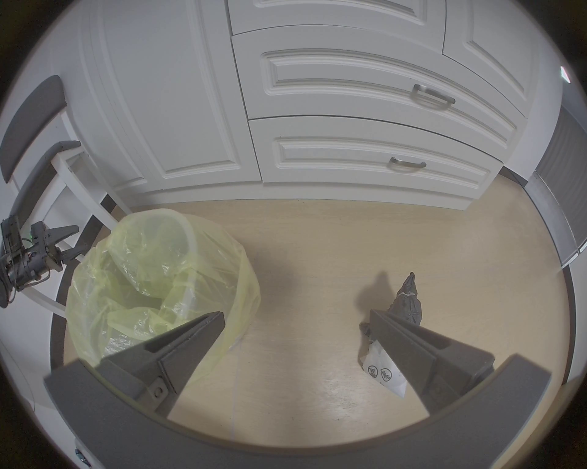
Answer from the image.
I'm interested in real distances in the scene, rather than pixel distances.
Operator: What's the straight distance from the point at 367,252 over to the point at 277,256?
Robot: 9.3 inches
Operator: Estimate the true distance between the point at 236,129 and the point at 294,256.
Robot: 13.5 inches
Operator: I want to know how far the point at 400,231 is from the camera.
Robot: 16.5 inches
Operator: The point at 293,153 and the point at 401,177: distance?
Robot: 12.2 inches
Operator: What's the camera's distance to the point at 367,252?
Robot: 15.5 inches
